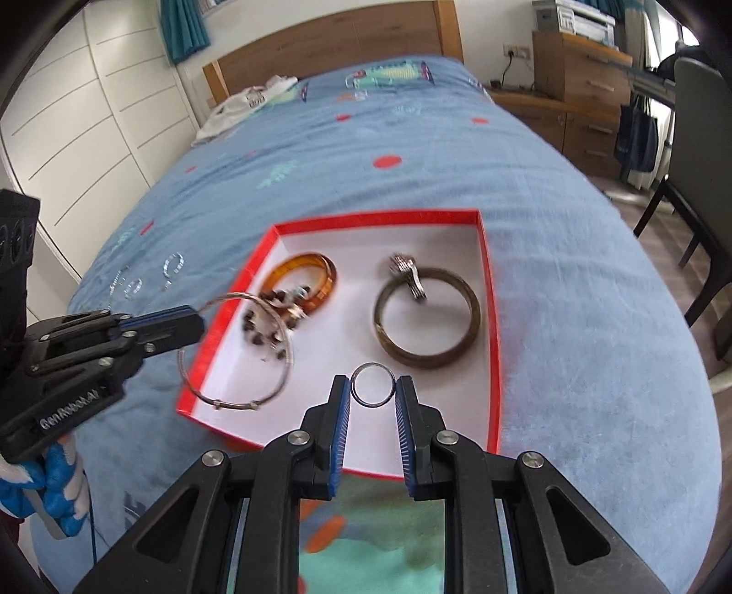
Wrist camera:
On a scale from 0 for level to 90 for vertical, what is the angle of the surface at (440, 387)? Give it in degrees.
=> 5
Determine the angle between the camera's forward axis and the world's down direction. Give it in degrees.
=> 42
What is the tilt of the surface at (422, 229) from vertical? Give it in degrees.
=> 17
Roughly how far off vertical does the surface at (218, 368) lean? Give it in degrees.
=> 12
